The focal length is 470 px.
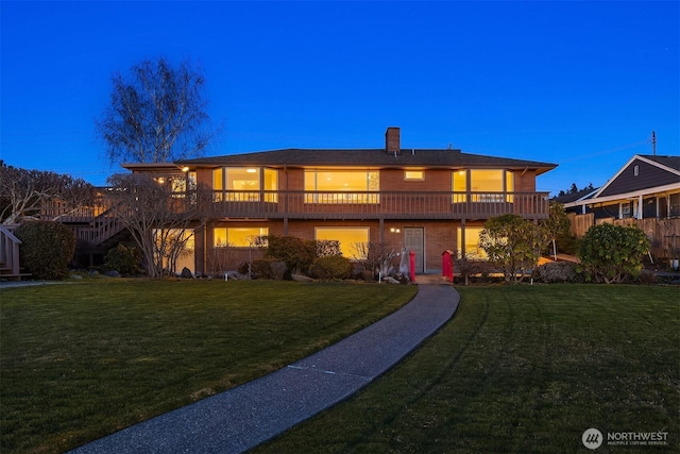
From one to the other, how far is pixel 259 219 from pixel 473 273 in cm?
1016

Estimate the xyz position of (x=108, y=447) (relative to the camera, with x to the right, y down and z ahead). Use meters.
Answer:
(-1.80, 1.72, 3.64)

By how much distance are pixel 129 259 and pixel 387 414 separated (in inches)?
657

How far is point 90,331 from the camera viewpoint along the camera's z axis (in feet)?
25.4

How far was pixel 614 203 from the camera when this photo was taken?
33.2m

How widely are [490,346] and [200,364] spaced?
13.6ft

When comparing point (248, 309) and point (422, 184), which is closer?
point (248, 309)

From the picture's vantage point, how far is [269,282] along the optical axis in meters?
15.9

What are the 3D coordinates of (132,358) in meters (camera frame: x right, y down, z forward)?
(-2.70, 1.71, 6.07)

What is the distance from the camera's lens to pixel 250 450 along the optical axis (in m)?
3.56

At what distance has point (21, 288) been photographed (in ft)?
43.8

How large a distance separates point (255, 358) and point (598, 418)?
3965 mm

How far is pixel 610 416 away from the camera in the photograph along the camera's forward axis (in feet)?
13.7

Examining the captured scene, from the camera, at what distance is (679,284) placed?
15.2 m

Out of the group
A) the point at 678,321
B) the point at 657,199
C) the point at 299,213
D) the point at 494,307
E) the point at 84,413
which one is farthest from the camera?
the point at 657,199

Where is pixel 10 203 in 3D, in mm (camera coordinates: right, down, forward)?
(-15805, -1120, 22391)

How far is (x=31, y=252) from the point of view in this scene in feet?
51.6

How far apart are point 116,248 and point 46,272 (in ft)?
11.5

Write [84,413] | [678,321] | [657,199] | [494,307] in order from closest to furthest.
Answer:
[84,413]
[678,321]
[494,307]
[657,199]

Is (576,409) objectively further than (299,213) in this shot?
No

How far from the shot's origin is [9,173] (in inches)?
807

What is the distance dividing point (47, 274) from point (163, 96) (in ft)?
64.1

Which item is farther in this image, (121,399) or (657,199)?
(657,199)
